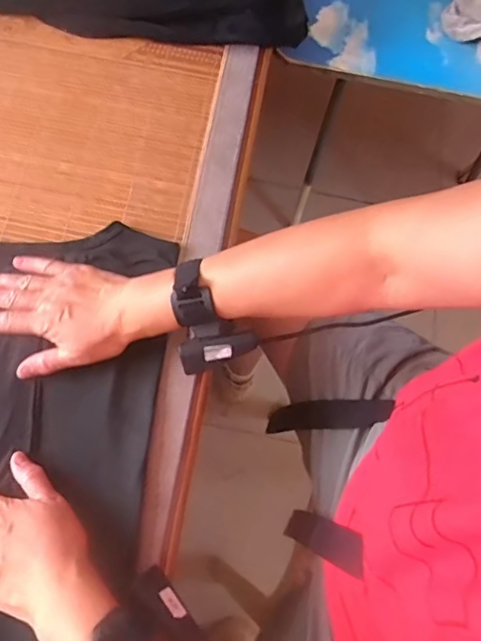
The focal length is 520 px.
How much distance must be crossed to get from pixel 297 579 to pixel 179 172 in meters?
0.480

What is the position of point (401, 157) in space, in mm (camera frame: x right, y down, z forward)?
(417, -434, 1357)

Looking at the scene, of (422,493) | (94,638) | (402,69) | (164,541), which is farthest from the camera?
(402,69)

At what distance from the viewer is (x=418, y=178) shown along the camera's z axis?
1.419 m

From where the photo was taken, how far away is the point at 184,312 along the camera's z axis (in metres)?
0.436

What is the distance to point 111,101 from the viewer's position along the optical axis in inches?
22.53

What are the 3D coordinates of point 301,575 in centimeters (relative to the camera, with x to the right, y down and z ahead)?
(6.7, 28.7, 62.1)

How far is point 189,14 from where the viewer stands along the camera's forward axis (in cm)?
59.5

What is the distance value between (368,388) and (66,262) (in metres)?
0.344

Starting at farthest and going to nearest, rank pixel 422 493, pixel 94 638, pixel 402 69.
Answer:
pixel 402 69 → pixel 94 638 → pixel 422 493

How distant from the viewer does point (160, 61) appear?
0.593 meters

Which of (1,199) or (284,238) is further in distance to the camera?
(1,199)

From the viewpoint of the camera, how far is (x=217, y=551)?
1068 millimetres

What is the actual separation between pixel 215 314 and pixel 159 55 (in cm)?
35.9

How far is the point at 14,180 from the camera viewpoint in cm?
53.5

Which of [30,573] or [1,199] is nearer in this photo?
[30,573]

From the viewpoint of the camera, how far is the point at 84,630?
0.365m

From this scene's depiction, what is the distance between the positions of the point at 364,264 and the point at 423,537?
175 mm

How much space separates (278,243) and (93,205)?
24.1cm

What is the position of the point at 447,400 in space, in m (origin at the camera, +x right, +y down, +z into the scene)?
(0.127, 0.048, 0.338)

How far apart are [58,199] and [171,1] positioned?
290 millimetres

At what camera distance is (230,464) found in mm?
1154

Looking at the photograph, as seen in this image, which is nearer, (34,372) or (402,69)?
(34,372)
